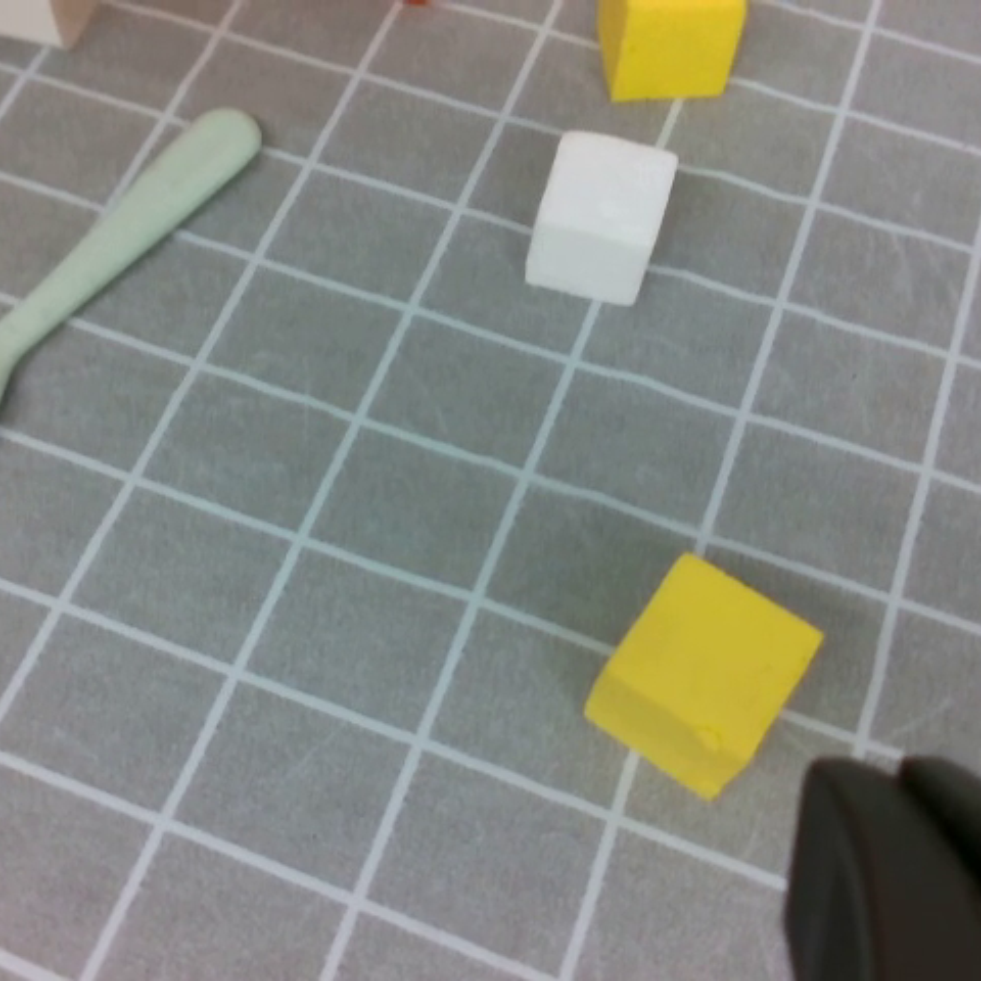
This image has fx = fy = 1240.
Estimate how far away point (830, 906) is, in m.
0.10
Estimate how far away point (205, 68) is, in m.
0.39
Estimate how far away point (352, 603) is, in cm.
30.8
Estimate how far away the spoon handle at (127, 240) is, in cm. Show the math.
True size ≈ 1.6 cm
Edge pixels: (104, 215), (142, 255)
Size in the image = √((142 - 104)² + (255 - 215)²) = 55 px
Depth = focal length × true size / size in the image = 1240 × 1.6 / 55 = 36.1 cm
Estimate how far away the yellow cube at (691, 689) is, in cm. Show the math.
True size ≈ 4.6 cm
Edge pixels: (649, 759), (753, 590)
Size in the image = √((753 - 649)² + (759 - 590)²) = 198 px
Depth = focal length × true size / size in the image = 1240 × 4.6 / 198 = 28.8 cm
